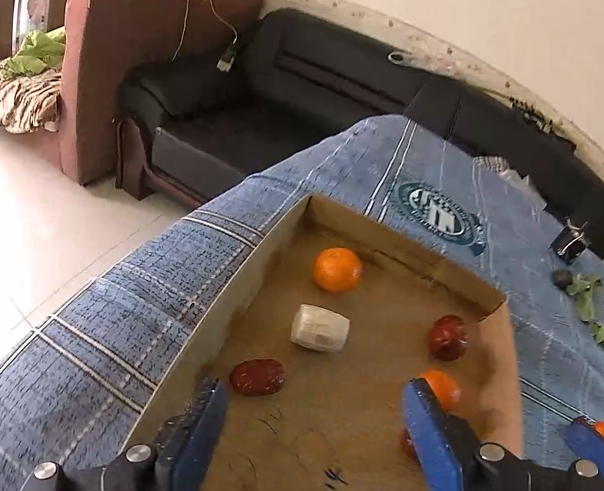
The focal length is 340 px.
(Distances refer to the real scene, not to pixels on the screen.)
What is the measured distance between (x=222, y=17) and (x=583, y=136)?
170.4cm

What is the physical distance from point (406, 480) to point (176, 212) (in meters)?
1.39

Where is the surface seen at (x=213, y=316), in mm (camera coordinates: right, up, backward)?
(-47, -37, -176)

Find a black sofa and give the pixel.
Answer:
(372, 85)

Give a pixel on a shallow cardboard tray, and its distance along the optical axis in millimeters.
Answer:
(228, 302), 192 millimeters

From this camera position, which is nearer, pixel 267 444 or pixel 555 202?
pixel 267 444

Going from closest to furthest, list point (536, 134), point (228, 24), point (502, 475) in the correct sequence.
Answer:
point (502, 475) → point (536, 134) → point (228, 24)

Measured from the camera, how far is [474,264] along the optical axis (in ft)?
1.21

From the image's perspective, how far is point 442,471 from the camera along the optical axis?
0.07 meters

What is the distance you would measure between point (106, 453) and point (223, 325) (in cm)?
9.9

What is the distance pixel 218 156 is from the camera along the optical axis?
1060mm

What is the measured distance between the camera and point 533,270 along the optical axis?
416 millimetres

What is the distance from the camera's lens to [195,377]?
165 millimetres

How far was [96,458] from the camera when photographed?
12.4cm

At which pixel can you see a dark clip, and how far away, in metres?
[572,241], 0.467 metres

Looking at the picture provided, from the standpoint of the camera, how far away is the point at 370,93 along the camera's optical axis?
1.30m

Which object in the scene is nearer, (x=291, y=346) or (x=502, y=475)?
(x=502, y=475)

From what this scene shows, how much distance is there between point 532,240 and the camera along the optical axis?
0.49 metres

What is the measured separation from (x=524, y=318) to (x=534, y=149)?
1175 mm

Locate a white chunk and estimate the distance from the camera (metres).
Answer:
(319, 328), 0.200 metres

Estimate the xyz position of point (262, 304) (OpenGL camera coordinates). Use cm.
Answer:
(-2.7, -3.9, -22.9)
